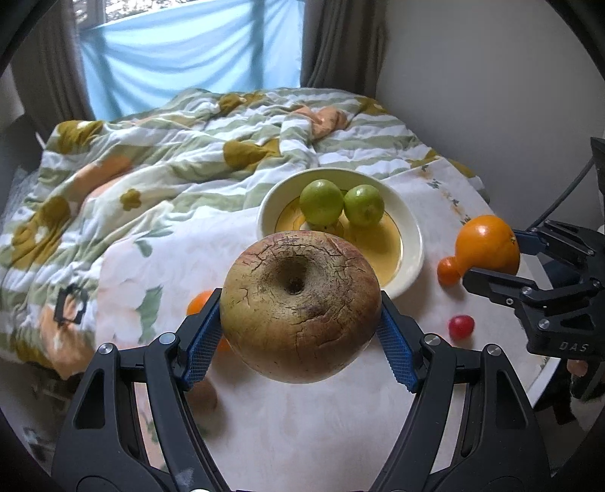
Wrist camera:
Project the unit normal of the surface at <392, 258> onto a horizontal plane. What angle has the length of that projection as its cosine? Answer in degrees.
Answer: roughly 85 deg
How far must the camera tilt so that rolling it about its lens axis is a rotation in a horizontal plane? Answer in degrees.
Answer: roughly 34 deg
